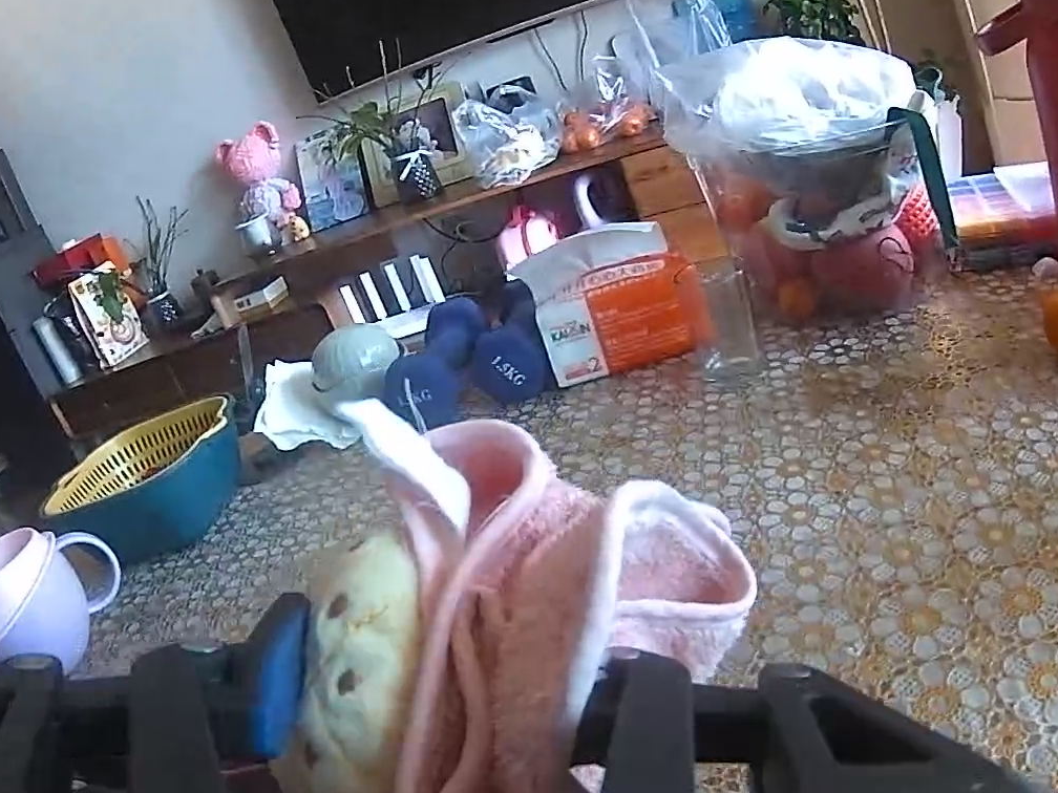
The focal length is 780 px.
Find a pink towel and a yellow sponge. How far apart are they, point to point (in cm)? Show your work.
Pink towel: at (536, 559), depth ≈ 11.9 cm
Yellow sponge: at (358, 664), depth ≈ 11.5 cm
Offset across the image ≈ 3.1 cm
Depth offset = 11.9 - 11.5 = 0.4 cm
Distance = √(offset across the image² + depth offset²) = √(3.1² + 0.4²) = 3.1 cm
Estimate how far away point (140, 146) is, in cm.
226.3
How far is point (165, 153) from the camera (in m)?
2.25
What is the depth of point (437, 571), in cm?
12.5
